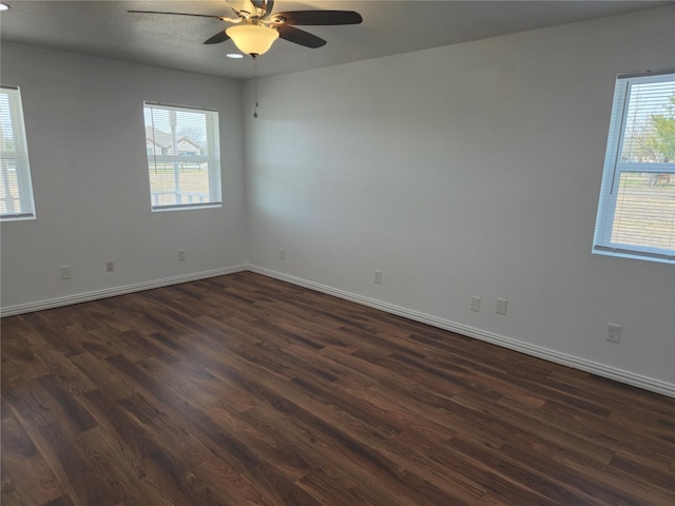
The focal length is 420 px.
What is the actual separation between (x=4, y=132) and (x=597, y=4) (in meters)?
4.70

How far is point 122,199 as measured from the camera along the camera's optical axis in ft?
14.6

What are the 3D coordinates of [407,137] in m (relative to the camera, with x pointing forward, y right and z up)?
(3.81, 0.64, 1.06)

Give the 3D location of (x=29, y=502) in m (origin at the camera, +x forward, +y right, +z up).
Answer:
(1.79, -1.33, -1.07)

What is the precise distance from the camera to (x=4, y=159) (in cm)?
374

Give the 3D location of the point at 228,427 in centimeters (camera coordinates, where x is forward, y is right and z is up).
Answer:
(233, -61, -98)

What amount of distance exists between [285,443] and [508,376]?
5.53ft

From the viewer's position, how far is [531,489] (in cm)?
193

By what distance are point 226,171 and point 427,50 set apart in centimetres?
291

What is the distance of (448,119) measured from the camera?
11.5 ft

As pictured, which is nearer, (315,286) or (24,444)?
(24,444)

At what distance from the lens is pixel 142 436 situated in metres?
2.23

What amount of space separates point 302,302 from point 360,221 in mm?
1057

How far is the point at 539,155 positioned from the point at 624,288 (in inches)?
43.1

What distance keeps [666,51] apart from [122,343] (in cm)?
430

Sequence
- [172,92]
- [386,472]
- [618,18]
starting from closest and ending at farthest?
1. [386,472]
2. [618,18]
3. [172,92]

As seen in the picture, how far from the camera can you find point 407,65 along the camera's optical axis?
369 cm

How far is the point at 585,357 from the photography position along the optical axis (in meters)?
3.05

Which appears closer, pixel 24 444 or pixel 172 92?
pixel 24 444

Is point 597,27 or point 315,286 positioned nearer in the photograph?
point 597,27

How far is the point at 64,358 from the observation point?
308 cm

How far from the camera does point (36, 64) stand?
3.73 m

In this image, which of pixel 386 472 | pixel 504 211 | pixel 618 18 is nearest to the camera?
pixel 386 472
